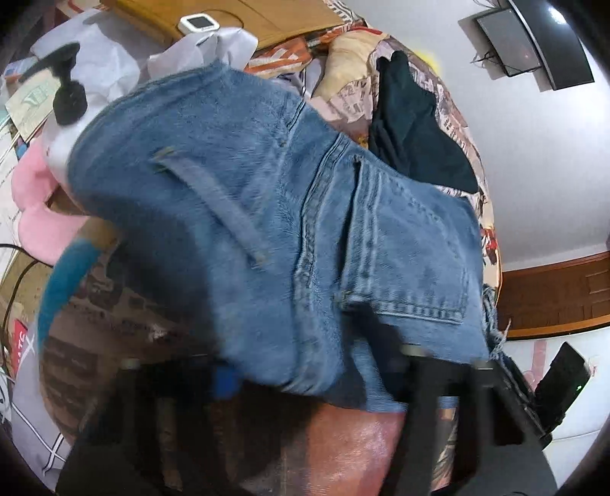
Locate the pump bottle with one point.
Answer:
[67, 103]

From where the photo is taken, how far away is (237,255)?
0.09m

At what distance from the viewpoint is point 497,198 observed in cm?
140.9

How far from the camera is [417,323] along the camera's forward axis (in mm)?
123

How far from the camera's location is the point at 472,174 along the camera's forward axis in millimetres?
360

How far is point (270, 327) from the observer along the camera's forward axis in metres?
0.09

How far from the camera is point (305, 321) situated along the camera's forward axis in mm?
95

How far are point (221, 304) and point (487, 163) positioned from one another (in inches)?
74.99

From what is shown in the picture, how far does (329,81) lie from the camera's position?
10.86 inches

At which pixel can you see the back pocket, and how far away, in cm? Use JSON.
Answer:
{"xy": [404, 248], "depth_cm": 14.5}

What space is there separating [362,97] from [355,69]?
62 mm

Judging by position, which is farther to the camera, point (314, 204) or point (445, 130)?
point (445, 130)

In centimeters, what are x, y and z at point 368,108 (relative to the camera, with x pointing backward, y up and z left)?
(-31.0, 21.5, -9.8)

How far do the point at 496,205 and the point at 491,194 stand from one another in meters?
0.13

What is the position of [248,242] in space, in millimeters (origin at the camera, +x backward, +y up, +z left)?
(-94, 2, 23)

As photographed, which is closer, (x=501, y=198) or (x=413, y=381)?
(x=413, y=381)

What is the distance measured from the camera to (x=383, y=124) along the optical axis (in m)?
0.32

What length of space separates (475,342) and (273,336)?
0.531 feet

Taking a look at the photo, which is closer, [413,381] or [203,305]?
[413,381]
